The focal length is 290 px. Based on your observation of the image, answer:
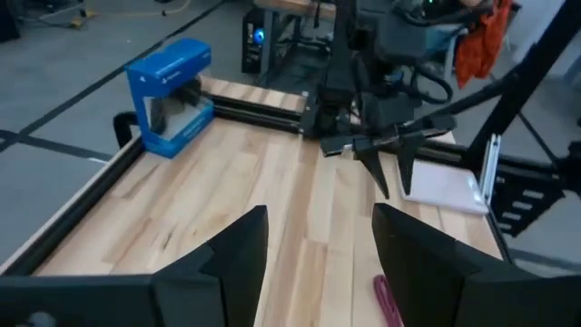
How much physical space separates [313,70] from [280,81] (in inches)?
15.30

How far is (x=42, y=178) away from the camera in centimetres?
150.0

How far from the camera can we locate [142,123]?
1.839ft

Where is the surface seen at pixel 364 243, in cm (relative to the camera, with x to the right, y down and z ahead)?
(12.4, 13.5, 51.4)

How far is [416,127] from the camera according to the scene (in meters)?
0.400

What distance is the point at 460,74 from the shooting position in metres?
2.179

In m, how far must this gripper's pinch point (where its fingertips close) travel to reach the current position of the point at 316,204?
0.460

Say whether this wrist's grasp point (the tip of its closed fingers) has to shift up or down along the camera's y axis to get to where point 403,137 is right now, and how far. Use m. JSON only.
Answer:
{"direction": "up", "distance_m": 0.058}

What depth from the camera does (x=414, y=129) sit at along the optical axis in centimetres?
39.9

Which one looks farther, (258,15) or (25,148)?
(258,15)

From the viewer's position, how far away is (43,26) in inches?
109.34

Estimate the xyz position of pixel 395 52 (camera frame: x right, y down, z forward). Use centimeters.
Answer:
(11.6, -13.0, 33.3)

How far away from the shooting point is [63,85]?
6.993ft

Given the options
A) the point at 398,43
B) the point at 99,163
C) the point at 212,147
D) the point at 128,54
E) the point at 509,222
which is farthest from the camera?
the point at 128,54

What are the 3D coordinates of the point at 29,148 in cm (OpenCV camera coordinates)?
(-148.9, -10.1, 164.0)

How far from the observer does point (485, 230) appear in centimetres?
57.3

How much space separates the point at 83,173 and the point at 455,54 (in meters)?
2.523

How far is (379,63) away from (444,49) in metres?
2.066

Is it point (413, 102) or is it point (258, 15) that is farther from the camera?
point (258, 15)

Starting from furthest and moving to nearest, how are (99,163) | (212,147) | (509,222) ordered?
(99,163), (509,222), (212,147)

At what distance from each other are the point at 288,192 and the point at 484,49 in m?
2.148

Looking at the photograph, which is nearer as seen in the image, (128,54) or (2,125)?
(2,125)

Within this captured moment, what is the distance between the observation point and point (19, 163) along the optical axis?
1554 mm

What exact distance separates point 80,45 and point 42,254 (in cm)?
294.7

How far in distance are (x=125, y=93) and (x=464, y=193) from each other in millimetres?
2303

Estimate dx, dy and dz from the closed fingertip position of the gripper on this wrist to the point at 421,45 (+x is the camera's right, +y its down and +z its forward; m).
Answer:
(0.137, -0.157, 0.224)

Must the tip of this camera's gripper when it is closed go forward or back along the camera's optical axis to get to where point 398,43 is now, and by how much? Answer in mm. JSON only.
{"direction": "forward", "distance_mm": 224}
